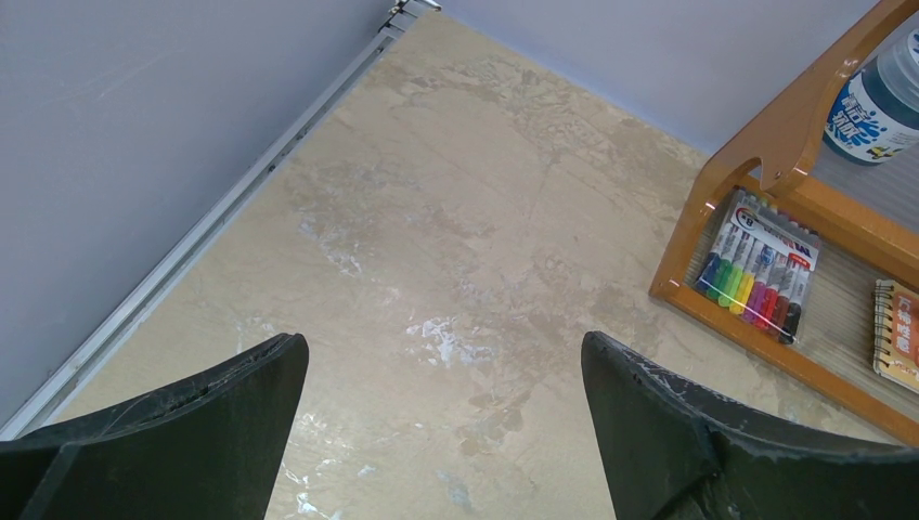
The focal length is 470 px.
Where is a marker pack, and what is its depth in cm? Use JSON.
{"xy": [754, 278], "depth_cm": 43.7}
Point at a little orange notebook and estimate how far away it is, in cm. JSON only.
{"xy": [894, 298], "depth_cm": 45.8}
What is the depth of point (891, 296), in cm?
45.9
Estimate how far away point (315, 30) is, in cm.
47.0
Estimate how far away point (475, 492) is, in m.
0.363
